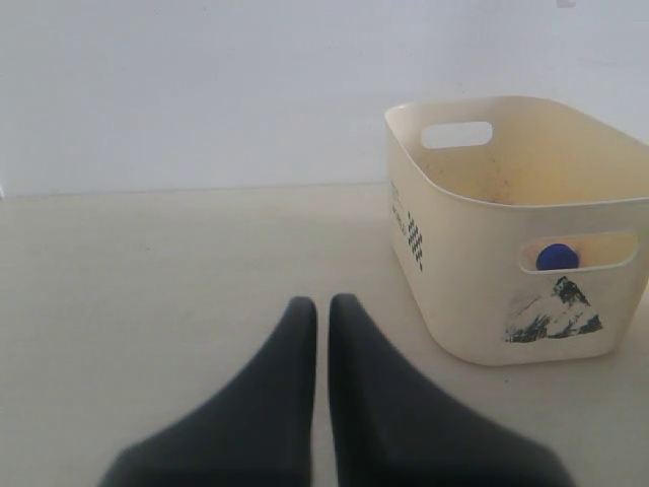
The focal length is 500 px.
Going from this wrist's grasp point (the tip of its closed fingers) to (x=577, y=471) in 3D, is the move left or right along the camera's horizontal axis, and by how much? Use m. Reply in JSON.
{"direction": "right", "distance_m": 0.155}

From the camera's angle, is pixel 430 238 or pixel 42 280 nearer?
pixel 430 238

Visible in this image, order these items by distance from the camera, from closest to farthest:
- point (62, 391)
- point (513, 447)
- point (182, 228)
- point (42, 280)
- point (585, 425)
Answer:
1. point (513, 447)
2. point (585, 425)
3. point (62, 391)
4. point (42, 280)
5. point (182, 228)

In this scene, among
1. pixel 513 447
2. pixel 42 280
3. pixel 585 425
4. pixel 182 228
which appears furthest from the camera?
pixel 182 228

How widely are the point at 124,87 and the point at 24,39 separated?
0.402ft

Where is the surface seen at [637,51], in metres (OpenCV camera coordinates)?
(0.391, -0.211, 0.627)

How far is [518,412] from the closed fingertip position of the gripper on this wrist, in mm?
287

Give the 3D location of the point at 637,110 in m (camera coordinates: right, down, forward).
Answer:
(0.416, -0.147, 0.667)

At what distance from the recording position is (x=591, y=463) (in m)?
0.313

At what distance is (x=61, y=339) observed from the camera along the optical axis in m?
0.443

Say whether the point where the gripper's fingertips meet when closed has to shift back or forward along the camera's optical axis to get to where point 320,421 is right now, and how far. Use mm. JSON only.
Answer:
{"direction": "forward", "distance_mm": 228}

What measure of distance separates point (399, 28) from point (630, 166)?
32.1cm

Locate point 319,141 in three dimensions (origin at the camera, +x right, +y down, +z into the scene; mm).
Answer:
(-4, -108, 678)

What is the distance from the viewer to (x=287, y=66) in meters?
0.626

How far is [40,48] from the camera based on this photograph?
0.615 m

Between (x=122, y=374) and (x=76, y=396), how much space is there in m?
0.034

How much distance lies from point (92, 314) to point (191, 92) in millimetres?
308

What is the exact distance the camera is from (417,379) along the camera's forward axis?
7.9 centimetres

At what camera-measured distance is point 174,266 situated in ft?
1.760

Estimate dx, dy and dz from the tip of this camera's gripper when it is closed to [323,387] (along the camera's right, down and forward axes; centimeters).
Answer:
(-0.1, 0.7, -0.3)

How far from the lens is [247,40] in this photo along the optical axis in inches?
23.99

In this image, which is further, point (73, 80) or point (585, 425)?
point (73, 80)

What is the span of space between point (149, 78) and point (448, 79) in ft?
1.242

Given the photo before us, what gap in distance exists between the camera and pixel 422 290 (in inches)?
16.61

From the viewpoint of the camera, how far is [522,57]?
2.058 feet

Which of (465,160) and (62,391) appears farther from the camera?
(465,160)

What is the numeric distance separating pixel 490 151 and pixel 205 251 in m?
0.334
